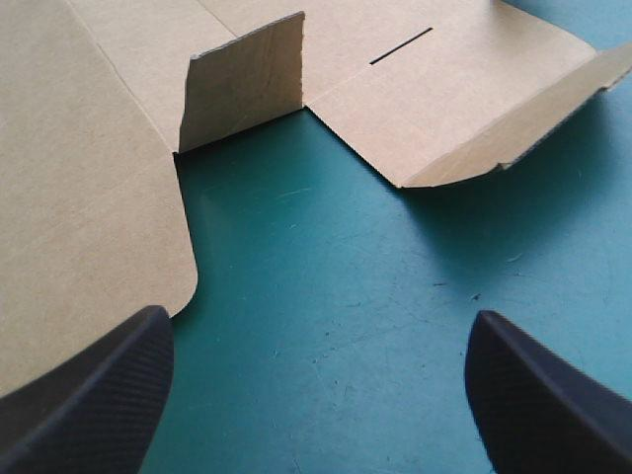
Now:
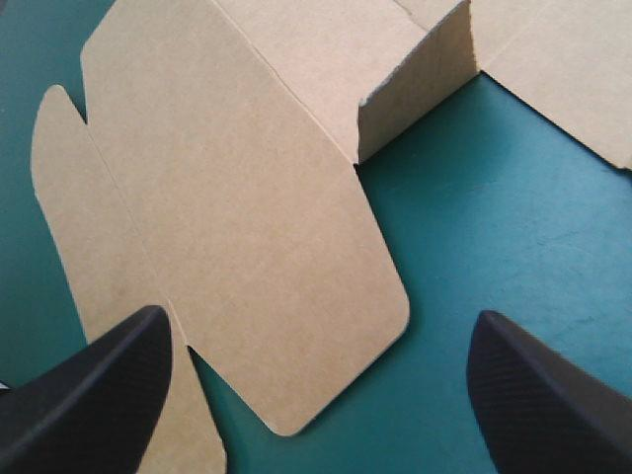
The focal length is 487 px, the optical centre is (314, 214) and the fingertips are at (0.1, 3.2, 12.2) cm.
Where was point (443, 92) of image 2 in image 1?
[271, 110]
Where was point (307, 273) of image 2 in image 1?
[92, 249]
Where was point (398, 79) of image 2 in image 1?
[232, 55]
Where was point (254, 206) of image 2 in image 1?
[49, 182]
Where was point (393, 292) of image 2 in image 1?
[184, 270]
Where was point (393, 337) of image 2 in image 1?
[174, 313]
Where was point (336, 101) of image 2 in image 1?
[170, 101]
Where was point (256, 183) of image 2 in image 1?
[59, 160]
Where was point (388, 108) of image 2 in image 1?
[218, 86]
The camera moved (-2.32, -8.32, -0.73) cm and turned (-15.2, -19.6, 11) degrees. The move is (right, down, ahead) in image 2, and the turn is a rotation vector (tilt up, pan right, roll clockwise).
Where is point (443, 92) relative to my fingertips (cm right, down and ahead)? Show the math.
Same point in image 1: (271, 110)
Lens distortion: small
Corrected for the turn = (271, 110) rotated by (15.2, 19.6, -11) degrees = (409, -47)
Parallax in y = -47 - 92 = -139 px
Pixels from centre = -47 - 214 = -261 px
Depth = (focal length * move down - pixels from centre * move ahead) / parallax = (487 * (-8.32) - (-261) * (-0.73)) / (-139) = (-4051.84 - 190.53) / (-139) = -4242.37 / (-139) = 30.5 cm
Right of the camera = (x - centre x) * depth / focal length = (443 - 314) * 30.5 / 487 = 8.1 cm
Down from the camera = (y - centre y) * depth / focal length = (92 - 214) * 30.5 / 487 = -7.6 cm
Offset = (right, down, depth) - fingertips = (8.1, -7.6, 30.5) - (0.1, 3.2, 12.2) = (8.0, -10.8, 18.3) cm
Between the fingers? no
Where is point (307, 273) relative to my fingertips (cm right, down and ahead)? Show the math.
Same point in image 1: (92, 249)
Lens distortion: small
Corrected for the turn = (92, 249) rotated by (15.2, 19.6, -11) degrees = (269, 144)
Parallax in y = 144 - 273 = -129 px
Pixels from centre = 144 - 214 = -70 px
Depth = (focal length * move down - pixels from centre * move ahead) / parallax = (487 * (-8.32) - (-70) * (-0.73)) / (-129) = (-4051.84 - 51.1) / (-129) = -4102.94 / (-129) = 31.8 cm
Right of the camera = (x - centre x) * depth / focal length = (307 - 314) * 31.8 / 487 = -0.5 cm
Down from the camera = (y - centre y) * depth / focal length = (273 - 214) * 31.8 / 487 = 3.9 cm
Offset = (right, down, depth) - fingertips = (-0.5, 3.9, 31.8) - (0.1, 3.2, 12.2) = (-0.6, 0.7, 19.6) cm
Between the fingers? no
